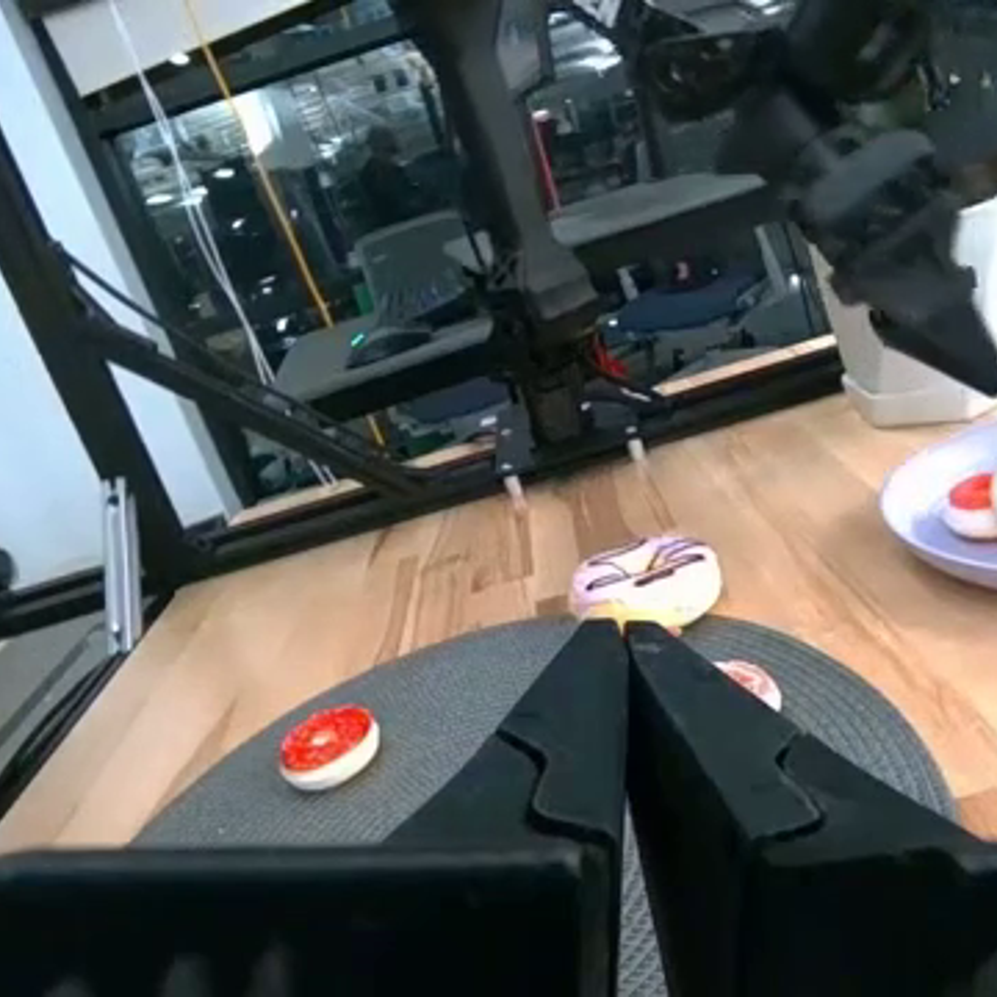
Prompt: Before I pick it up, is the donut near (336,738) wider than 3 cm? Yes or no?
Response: Yes

